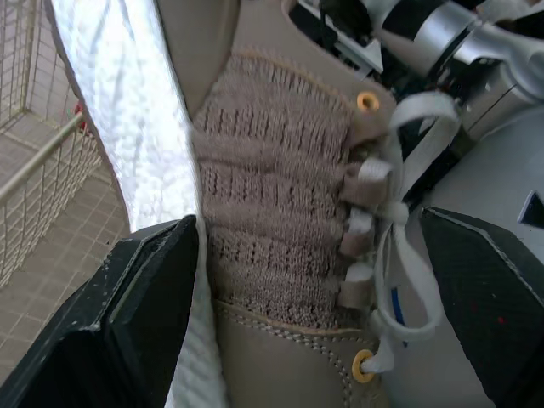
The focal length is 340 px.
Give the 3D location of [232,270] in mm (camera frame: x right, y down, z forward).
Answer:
(-12, 20, 97)

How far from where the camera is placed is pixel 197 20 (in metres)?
0.10

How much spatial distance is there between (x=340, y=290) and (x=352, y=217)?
0.071 feet

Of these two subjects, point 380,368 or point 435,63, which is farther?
point 435,63

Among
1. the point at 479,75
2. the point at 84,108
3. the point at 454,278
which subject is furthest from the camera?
the point at 479,75

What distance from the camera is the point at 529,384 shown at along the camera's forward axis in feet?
0.20

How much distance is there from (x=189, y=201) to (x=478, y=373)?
0.09 m

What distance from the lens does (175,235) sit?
0.270 ft

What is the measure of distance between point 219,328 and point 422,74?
28.1cm

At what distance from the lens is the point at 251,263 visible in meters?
0.10

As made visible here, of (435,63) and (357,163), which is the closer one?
(357,163)

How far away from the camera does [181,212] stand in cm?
10.6

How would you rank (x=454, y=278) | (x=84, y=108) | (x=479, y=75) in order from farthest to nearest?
(x=479, y=75)
(x=84, y=108)
(x=454, y=278)

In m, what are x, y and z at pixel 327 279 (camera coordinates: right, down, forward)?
(0.015, 0.022, 0.098)

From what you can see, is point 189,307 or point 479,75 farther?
point 479,75

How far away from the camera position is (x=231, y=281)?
0.10 metres

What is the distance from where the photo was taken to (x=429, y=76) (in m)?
0.28

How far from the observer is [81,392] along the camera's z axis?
0.06 m

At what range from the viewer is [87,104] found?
0.401ft

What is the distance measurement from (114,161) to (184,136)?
1.49 inches

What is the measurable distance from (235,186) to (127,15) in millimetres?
66

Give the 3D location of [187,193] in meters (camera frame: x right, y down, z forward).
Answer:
(-0.027, -0.003, 0.104)

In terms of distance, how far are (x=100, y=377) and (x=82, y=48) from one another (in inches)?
4.24
